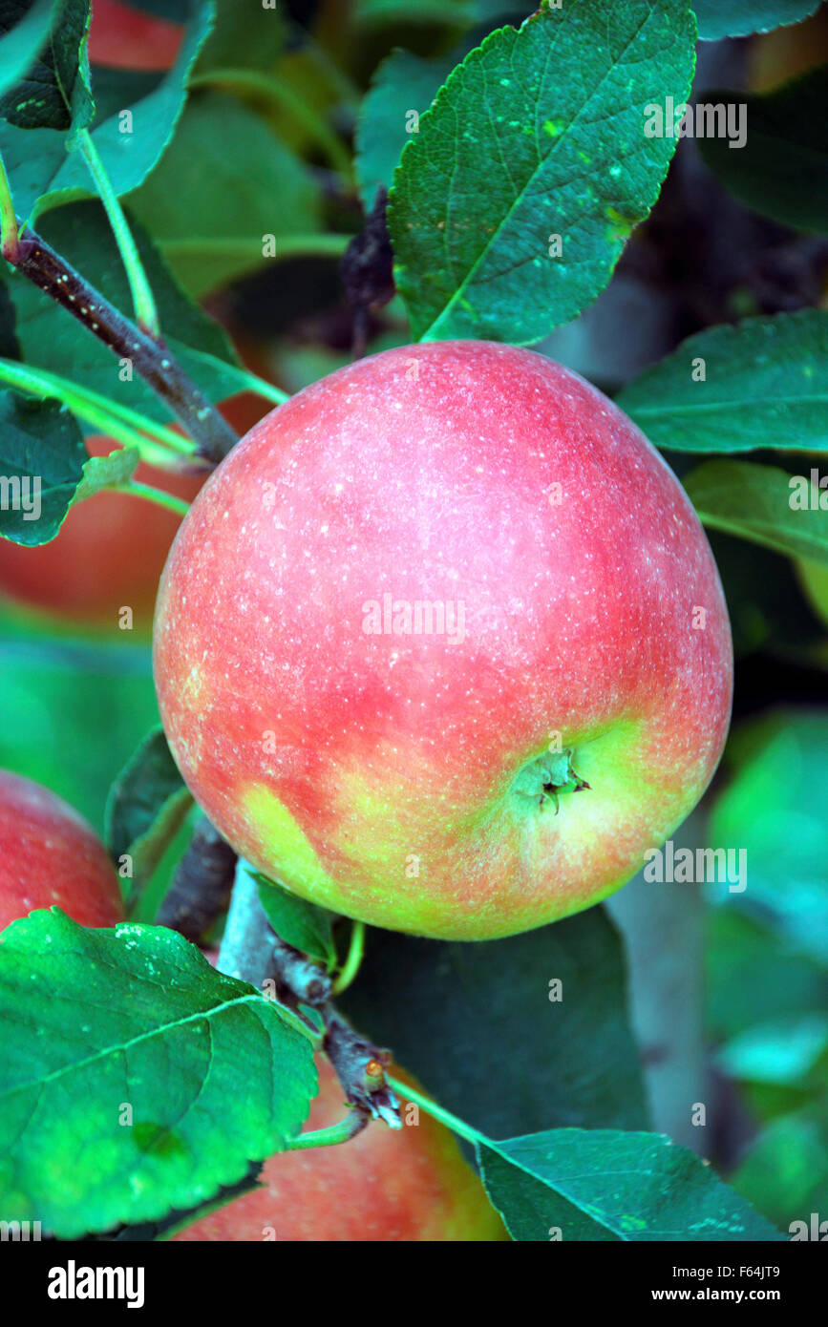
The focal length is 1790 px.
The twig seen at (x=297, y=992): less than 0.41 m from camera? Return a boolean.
true
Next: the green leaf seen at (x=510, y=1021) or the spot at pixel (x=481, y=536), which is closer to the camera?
spot at pixel (x=481, y=536)
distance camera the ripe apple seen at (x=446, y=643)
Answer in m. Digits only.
0.201
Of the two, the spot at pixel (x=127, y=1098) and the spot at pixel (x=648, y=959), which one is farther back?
spot at pixel (x=648, y=959)
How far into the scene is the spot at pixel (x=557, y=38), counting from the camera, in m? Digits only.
0.224
